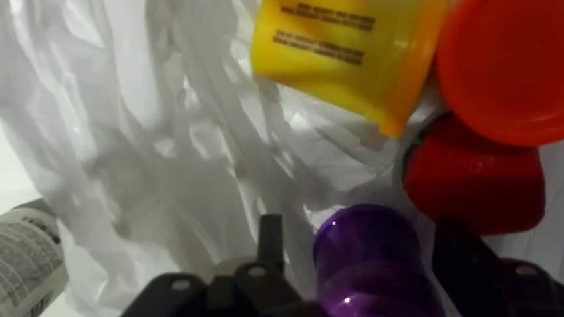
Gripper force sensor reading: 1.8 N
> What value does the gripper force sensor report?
1.8 N
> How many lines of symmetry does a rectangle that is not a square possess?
A rectangle that is not a square possesses two lines of symmetry.
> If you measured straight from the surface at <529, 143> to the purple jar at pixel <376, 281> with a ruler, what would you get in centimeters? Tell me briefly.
Just about 5.9cm.
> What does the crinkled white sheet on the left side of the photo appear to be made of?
It appears to be made of thin plastic.
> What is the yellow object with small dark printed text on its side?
A small plastic tub
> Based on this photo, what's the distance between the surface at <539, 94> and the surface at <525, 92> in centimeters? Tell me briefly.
Close to 0.4cm.
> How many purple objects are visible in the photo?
There is one purple object visible.
